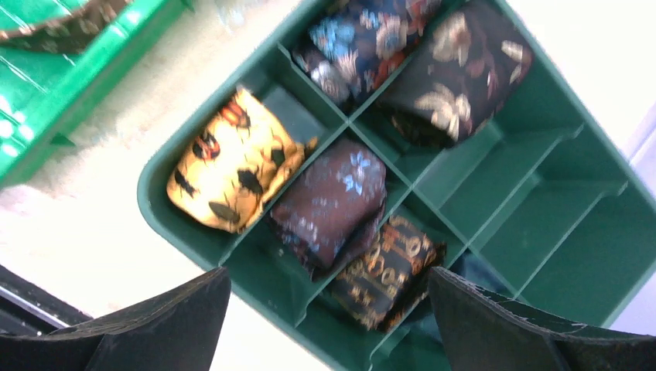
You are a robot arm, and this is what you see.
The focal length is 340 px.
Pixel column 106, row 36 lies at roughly 180 millimeters from the camera.
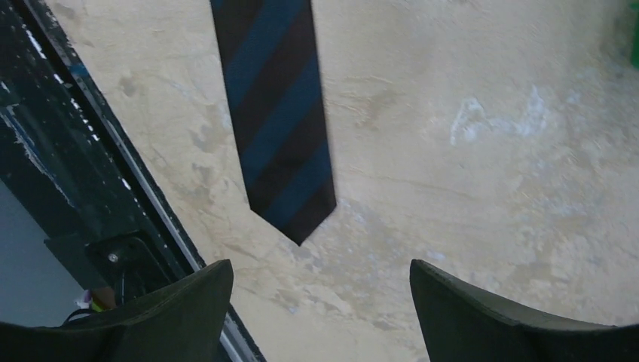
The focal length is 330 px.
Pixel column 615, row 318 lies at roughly 274 millimeters from the camera.
